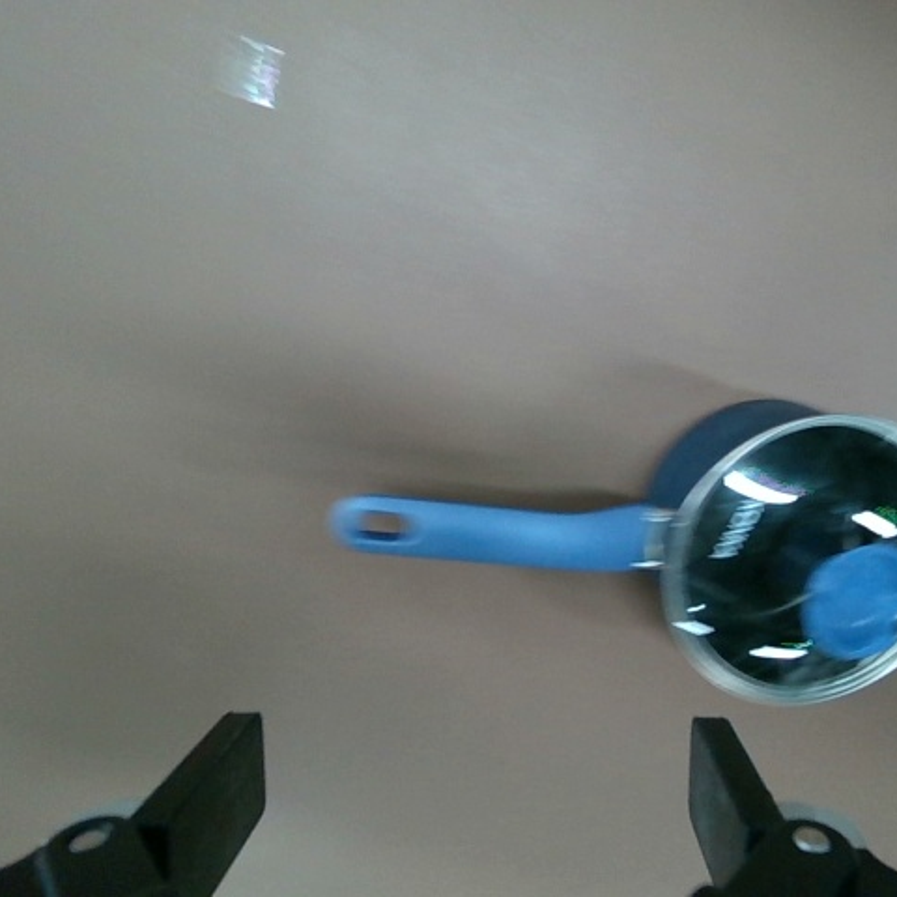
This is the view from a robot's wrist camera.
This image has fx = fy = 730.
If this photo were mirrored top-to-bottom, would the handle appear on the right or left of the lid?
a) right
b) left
b
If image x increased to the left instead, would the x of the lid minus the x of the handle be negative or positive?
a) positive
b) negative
b
